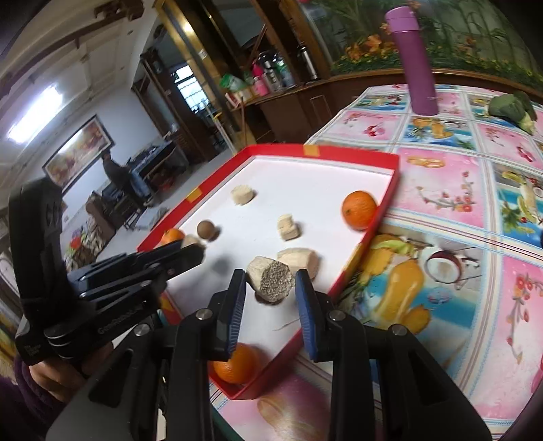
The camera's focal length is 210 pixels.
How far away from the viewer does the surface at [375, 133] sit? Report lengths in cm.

Looks like 28.6 centimeters.

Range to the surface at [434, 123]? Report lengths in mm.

240 millimeters from the camera.

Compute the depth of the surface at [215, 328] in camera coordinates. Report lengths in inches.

Estimated at 2.9 inches.

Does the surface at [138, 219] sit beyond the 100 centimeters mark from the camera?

yes

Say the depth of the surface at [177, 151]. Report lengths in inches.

Somewhere near 130.1 inches.

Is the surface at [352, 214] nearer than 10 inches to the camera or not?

yes

